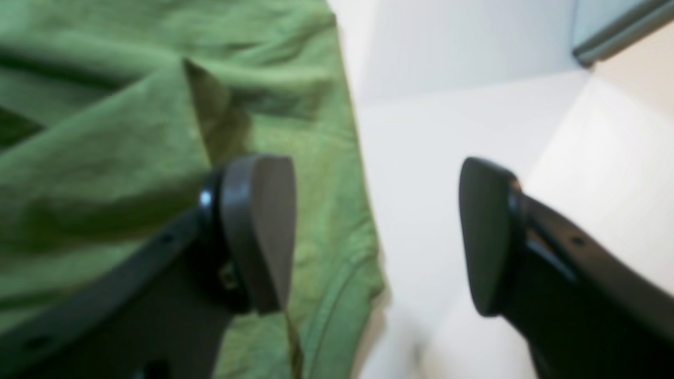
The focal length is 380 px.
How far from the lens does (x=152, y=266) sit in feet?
0.245

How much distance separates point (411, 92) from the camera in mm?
244

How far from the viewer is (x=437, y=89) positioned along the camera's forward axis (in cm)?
24.9

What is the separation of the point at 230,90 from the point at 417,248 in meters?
0.137

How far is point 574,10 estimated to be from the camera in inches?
11.29

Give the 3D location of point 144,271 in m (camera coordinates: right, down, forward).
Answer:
(-0.036, 0.016, 0.073)

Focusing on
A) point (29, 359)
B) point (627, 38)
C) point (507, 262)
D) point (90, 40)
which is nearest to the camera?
point (29, 359)

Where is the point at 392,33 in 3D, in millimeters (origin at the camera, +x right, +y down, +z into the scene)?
(37, -101, 249)

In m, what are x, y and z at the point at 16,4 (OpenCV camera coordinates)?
(-0.144, -0.083, 0.189)

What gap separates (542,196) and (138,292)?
0.255m

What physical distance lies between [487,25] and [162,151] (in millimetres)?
229

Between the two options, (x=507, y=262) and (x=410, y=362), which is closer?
(x=507, y=262)

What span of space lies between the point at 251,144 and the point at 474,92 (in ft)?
0.499

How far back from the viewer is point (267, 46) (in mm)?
212

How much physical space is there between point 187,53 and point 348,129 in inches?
3.61

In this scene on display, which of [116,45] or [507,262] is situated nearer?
[507,262]

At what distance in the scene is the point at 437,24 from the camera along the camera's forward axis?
0.258 metres

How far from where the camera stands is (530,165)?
0.829ft

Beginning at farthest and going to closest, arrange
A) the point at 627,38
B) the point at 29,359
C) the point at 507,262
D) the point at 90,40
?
the point at 627,38
the point at 90,40
the point at 507,262
the point at 29,359

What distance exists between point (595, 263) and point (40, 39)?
0.231m

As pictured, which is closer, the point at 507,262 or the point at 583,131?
the point at 507,262

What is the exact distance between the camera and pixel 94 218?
0.180 metres

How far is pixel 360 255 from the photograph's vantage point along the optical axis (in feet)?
0.699
